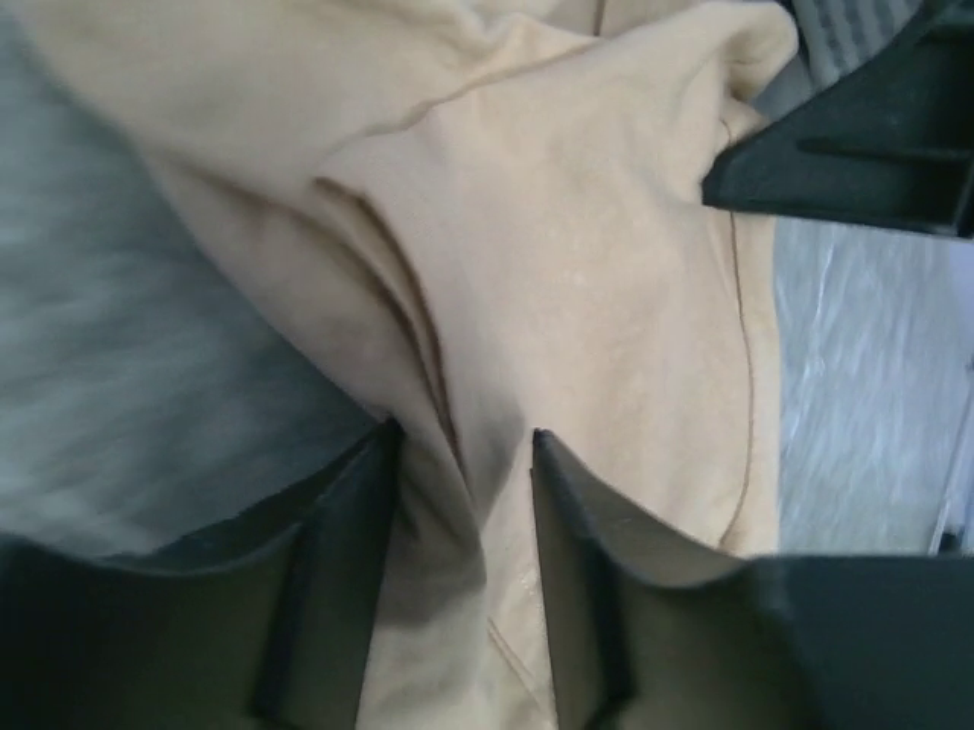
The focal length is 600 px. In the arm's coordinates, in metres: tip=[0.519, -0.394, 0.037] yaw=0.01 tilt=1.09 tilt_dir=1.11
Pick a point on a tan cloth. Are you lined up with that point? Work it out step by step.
Tan cloth: at (448, 189)
Where the gripper would land if it went straight down: (455, 438)
Offset right in the image: about -0.002 m
Offset up in the image: about 0.063 m
Image right, in the arm's axes = (cos(yaw), sin(yaw)) = (cos(0.01), sin(0.01)) = (1.000, 0.010)
Image up, in the arm's axes = (-sin(yaw), cos(yaw)) = (-0.010, 1.000)
Move = offset right * image right + offset up * image up = -0.002 * (1.000, 0.010) + 0.063 * (-0.010, 1.000) = (-0.003, 0.063) m
Target = tip + move = (0.519, -0.394) + (-0.003, 0.063) = (0.516, -0.331) m
Distance to move = sqrt((-0.003)^2 + 0.063^2) = 0.063 m
Lined up (within 0.02 m)? 0.063 >= 0.02, so no
